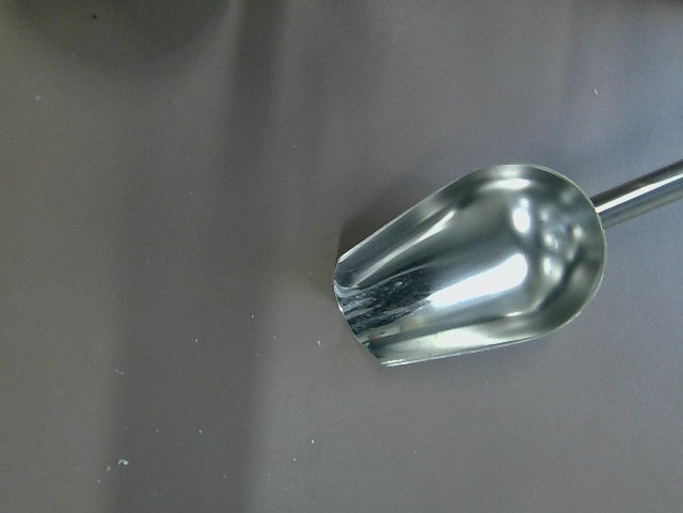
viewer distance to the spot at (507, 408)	12 in.
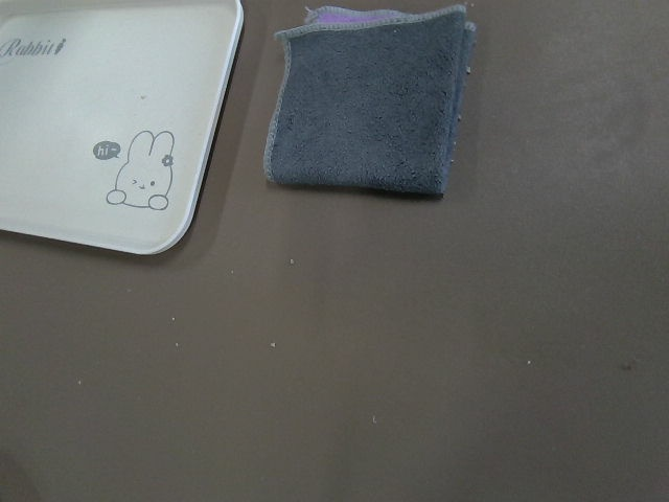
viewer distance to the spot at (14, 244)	16 in.
